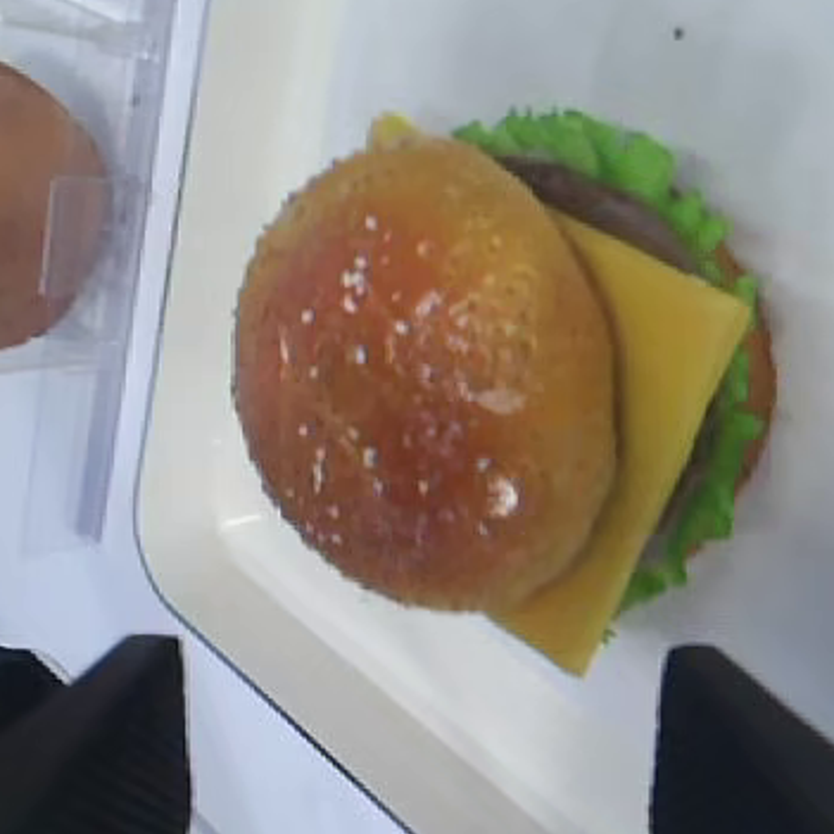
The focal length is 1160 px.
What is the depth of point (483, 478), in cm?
19.9
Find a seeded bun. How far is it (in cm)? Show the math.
Location: (426, 348)
Edge pixels: (418, 139), (429, 604)
Size in the image = √((429 - 418)² + (604 - 139)²) = 465 px
Physical size ≈ 8.6 cm
Distance from the camera = focal length · physical size / size in the image = 1160 · 8.6 / 465 = 21.5 cm
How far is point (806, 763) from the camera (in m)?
0.092
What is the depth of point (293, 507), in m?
0.230
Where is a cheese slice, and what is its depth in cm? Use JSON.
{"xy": [680, 329], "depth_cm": 19.7}
